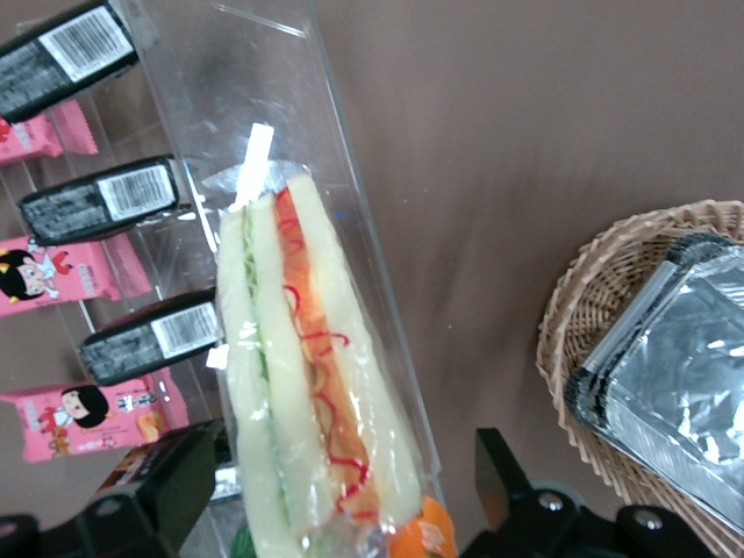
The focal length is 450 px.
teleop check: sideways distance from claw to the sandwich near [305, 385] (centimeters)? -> 1.3 cm to the left
